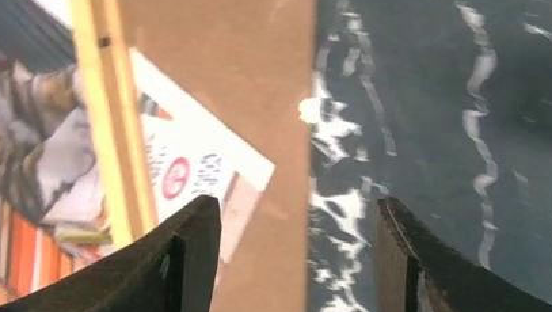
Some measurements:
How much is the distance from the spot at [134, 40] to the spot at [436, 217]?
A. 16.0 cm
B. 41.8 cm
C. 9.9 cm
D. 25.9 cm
A
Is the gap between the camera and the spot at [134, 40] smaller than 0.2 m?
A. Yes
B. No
B
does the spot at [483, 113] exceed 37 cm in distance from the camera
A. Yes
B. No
B
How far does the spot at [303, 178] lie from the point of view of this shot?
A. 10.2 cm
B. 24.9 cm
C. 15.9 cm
B
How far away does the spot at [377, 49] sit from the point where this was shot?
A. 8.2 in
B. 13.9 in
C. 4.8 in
A
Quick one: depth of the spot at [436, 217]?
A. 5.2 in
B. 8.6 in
B
